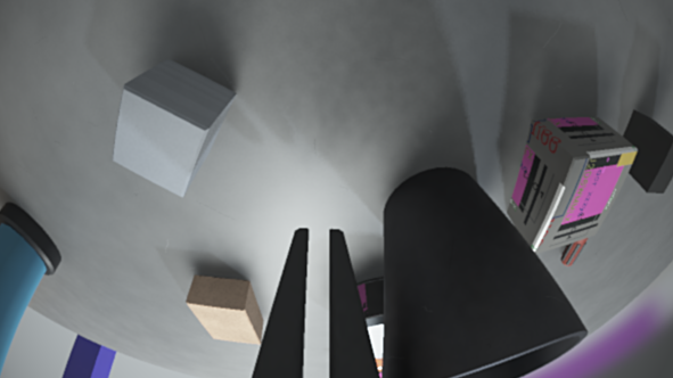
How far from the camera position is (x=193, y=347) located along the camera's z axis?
296 millimetres

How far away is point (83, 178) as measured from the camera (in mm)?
121

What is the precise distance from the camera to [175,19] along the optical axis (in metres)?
0.079

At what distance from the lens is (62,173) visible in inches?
4.61

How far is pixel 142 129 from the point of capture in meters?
0.072

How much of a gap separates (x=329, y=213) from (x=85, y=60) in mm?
145

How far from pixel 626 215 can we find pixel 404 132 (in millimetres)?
259

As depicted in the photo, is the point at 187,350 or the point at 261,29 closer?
the point at 261,29

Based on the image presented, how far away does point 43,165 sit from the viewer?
112 millimetres

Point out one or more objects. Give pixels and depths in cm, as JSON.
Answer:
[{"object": "cup", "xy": [464, 293], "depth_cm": 6.9}, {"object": "box", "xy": [227, 309], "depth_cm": 16.1}, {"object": "cube", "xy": [169, 124], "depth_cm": 7.2}]

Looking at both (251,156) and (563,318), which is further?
(251,156)

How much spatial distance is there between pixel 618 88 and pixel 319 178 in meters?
0.180

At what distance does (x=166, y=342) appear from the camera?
29.4cm

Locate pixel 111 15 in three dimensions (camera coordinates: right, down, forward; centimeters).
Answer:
(-9.1, -7.2, 7.1)

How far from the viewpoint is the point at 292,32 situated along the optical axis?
0.285 ft

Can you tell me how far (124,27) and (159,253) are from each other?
14.6 cm

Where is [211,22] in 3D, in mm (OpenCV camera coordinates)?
(-45, -61, 81)

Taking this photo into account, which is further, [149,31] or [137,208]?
[137,208]
